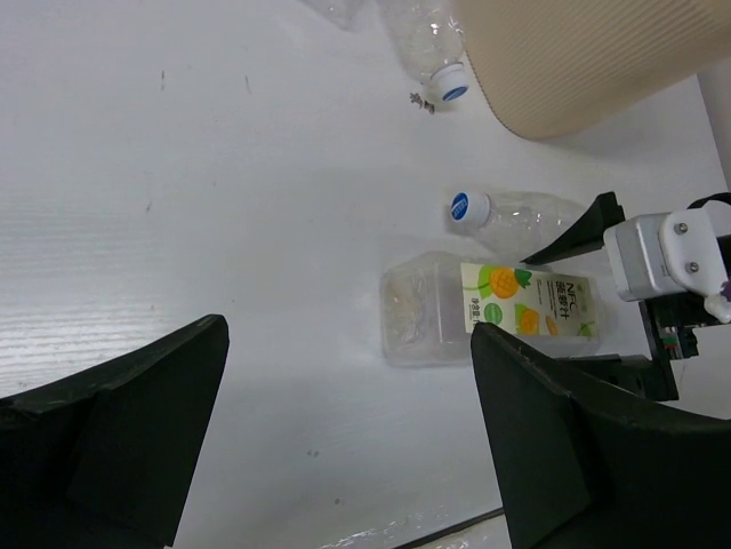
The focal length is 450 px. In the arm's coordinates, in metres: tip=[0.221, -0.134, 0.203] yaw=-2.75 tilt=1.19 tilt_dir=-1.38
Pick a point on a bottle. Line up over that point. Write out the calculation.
Bottle: at (423, 28)
Going straight down, the gripper lands at: (233, 363)
Error right in the picture ≈ 0.138 m
Error up in the picture ≈ 0.312 m
Picture right, in the arm's axes = (cos(yaw), sin(yaw)) = (cos(-2.75), sin(-2.75)) = (-0.924, -0.382)
Picture up, in the arm's axes = (-sin(yaw), cos(yaw)) = (0.382, -0.924)
Move = error right * picture right + error up * picture up = 0.138 * (-0.924, -0.382) + 0.312 * (0.382, -0.924) = (-0.008, -0.341) m
New position = tip + move = (0.221, -0.134) + (-0.008, -0.341) = (0.213, -0.475) m
Distance to move = sqrt((-0.008)^2 + (-0.341)^2) = 0.341 m
Lined up to begin with (within 0.02 m)? 0.341 >= 0.02, so no
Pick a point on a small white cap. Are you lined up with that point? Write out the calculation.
Small white cap: at (450, 85)
Going straight down, the gripper lands at: (233, 363)
Error right in the picture ≈ 0.164 m
Error up in the picture ≈ 0.255 m
Picture right, in the arm's axes = (cos(yaw), sin(yaw)) = (cos(-2.75), sin(-2.75)) = (-0.924, -0.382)
Picture up, in the arm's axes = (-sin(yaw), cos(yaw)) = (0.382, -0.924)
Move = error right * picture right + error up * picture up = 0.164 * (-0.924, -0.382) + 0.255 * (0.382, -0.924) = (-0.054, -0.298) m
New position = tip + move = (0.221, -0.134) + (-0.054, -0.298) = (0.167, -0.432) m
Distance to move = sqrt((-0.054)^2 + (-0.298)^2) = 0.303 m
Lined up (within 0.02 m)? 0.303 >= 0.02, so no
